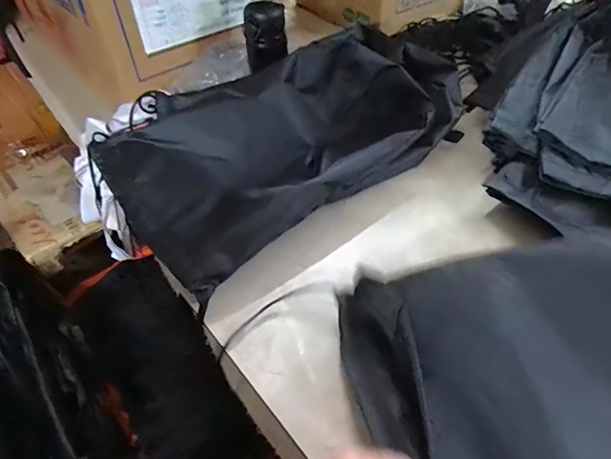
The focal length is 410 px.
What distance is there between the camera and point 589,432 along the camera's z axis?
29.9 cm

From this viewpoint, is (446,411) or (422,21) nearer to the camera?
(446,411)

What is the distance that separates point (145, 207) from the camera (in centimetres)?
49.6

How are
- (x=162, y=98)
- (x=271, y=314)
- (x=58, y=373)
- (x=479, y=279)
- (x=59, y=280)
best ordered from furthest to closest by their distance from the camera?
1. (x=59, y=280)
2. (x=58, y=373)
3. (x=162, y=98)
4. (x=271, y=314)
5. (x=479, y=279)

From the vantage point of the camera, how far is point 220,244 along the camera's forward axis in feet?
1.455

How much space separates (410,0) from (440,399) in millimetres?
777

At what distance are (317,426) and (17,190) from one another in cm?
92.8

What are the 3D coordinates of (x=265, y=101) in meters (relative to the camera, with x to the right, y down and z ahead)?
(-0.055, -0.174, 0.557)

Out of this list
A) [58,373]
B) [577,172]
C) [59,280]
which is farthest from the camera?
[59,280]

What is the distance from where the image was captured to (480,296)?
371 millimetres

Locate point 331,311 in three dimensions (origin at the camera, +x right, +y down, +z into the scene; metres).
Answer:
(0.026, 0.082, 0.410)

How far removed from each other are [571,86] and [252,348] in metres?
0.546

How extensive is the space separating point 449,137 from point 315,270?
0.966ft

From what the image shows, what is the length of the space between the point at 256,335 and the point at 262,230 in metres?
0.116

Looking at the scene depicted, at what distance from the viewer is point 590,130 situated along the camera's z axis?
0.518m

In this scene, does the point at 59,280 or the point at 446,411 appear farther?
the point at 59,280

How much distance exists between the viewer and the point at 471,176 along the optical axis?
1.845 feet

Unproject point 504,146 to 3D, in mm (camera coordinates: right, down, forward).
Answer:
(275, -115, 566)

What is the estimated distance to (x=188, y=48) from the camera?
62.2 centimetres

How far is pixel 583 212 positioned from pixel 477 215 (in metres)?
0.113

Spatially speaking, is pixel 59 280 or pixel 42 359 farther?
pixel 59 280

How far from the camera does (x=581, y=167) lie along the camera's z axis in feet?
1.599

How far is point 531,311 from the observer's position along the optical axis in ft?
1.185
